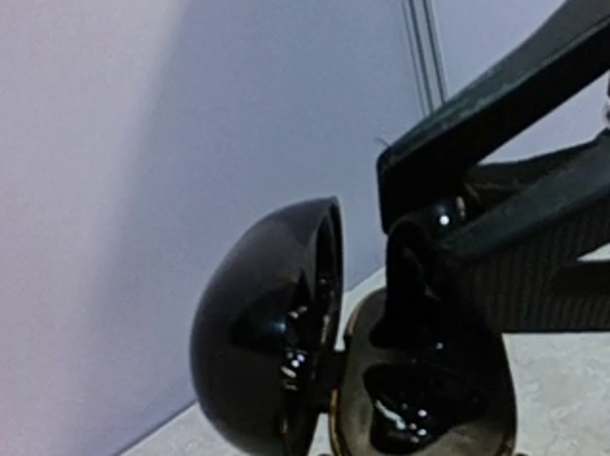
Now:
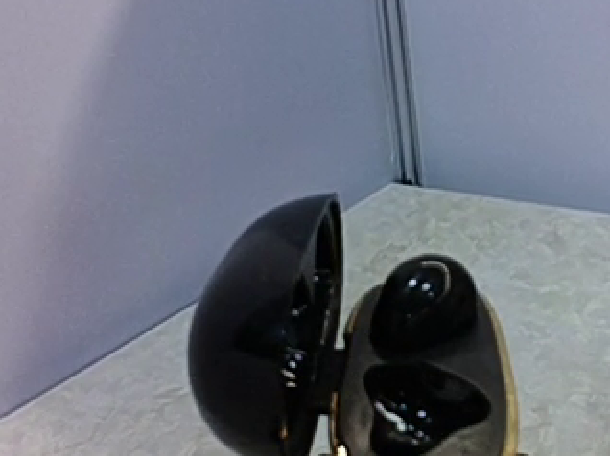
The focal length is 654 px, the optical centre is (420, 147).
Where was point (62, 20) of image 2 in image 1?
[100, 90]
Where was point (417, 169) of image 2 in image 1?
hidden
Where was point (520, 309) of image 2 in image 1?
[583, 347]
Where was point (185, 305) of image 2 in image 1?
hidden
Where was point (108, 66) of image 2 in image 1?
[150, 132]
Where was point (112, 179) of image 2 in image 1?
[162, 245]
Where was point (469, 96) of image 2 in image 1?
hidden
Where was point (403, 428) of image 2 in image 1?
on the gripper
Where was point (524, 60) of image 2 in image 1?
hidden
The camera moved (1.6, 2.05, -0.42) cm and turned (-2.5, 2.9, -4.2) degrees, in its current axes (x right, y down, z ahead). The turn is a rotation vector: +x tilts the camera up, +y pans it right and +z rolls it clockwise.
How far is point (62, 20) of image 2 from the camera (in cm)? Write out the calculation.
Match in image 1: (100, 90)
Lens distortion: too large to triangulate
Depth by eye ≈ 55.3 cm
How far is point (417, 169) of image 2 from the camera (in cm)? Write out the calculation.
Match in image 1: hidden, so can't triangulate
Depth by eye ≈ 105.7 cm
